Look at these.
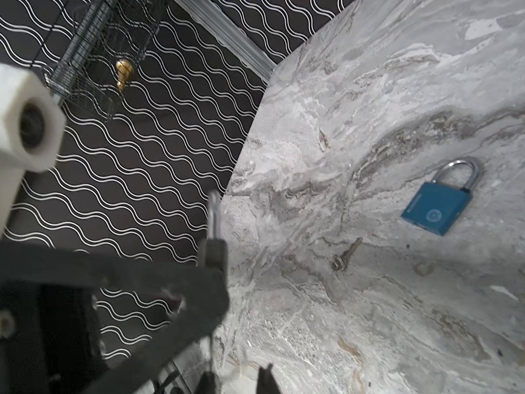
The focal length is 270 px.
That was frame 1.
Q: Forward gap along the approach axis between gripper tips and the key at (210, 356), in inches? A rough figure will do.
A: Approximately 9 in
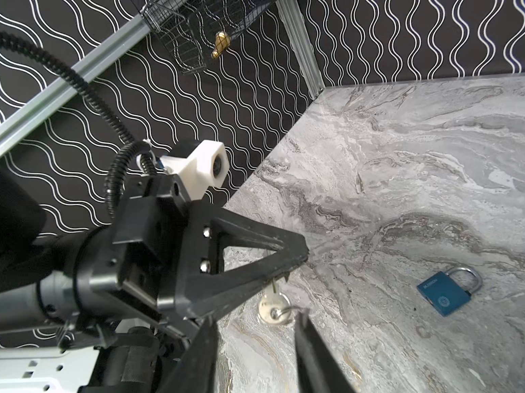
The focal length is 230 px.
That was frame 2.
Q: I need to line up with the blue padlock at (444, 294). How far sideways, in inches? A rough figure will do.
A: Right by 9 in
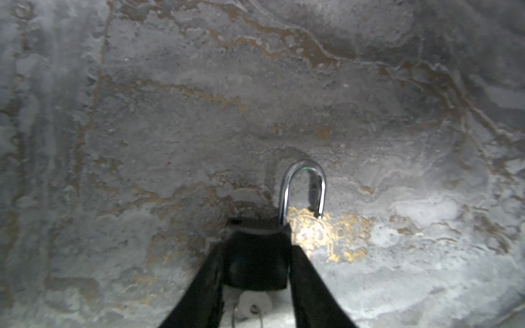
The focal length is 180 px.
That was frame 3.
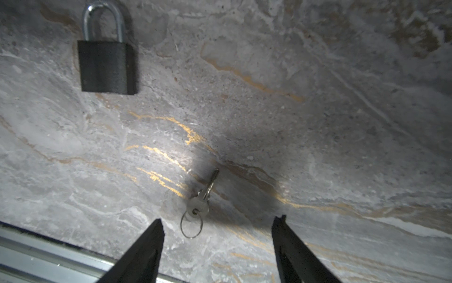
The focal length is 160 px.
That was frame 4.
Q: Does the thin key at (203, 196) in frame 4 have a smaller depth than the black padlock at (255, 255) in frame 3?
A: No
